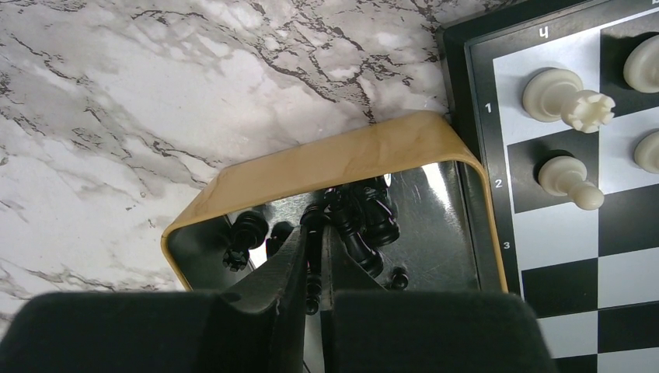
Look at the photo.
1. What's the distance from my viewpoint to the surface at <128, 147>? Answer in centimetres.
About 16.1 cm
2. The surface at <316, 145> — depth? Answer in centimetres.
About 14.3 cm
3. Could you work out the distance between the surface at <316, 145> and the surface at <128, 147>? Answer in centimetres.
About 9.4 cm
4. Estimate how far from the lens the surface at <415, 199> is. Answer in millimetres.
About 157 mm
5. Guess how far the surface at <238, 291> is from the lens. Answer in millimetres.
About 80 mm
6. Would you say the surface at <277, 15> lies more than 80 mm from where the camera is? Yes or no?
Yes
